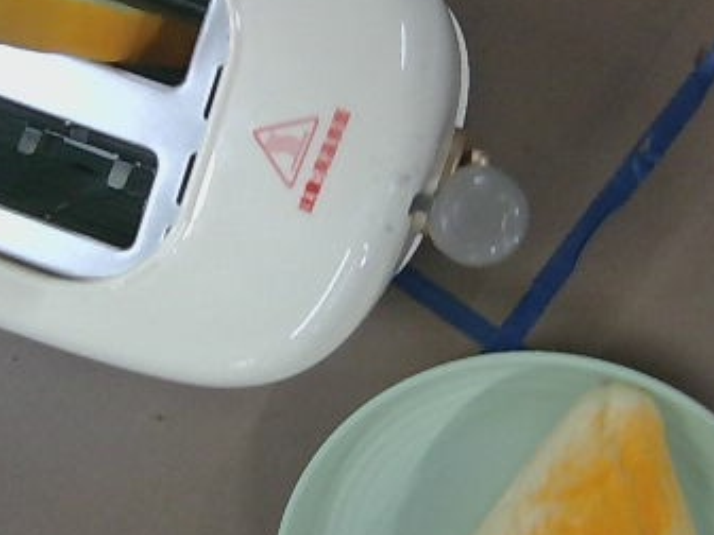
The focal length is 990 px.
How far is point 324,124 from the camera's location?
224 millimetres

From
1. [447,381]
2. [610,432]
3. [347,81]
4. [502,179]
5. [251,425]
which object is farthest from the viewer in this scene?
[251,425]

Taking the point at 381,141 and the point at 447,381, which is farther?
the point at 447,381

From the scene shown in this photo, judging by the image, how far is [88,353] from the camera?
24.3 centimetres

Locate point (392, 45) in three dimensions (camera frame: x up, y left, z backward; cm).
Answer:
(5.0, -0.8, -22.3)

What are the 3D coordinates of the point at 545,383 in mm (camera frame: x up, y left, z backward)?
(-43, -69, -373)

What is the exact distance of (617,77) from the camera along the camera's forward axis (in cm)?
36.6

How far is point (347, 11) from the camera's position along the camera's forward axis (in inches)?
8.70

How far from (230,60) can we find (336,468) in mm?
203

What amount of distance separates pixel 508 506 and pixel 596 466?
0.118 ft

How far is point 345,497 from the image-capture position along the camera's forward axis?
0.389 m

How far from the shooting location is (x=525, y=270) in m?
0.380

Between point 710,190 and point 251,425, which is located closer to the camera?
point 710,190

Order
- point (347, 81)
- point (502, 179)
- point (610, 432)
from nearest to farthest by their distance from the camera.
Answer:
point (347, 81)
point (502, 179)
point (610, 432)

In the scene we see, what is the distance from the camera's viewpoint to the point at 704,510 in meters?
0.377

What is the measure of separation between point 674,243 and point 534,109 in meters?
0.071

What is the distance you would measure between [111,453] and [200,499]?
4.2cm

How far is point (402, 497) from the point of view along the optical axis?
39.2 cm

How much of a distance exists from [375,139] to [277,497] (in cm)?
22.1

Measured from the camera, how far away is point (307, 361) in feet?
0.806

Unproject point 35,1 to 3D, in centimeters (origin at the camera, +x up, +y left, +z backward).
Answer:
(5.4, 6.5, -19.5)

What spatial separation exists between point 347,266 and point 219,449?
0.640 ft

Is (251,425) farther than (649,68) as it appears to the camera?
Yes
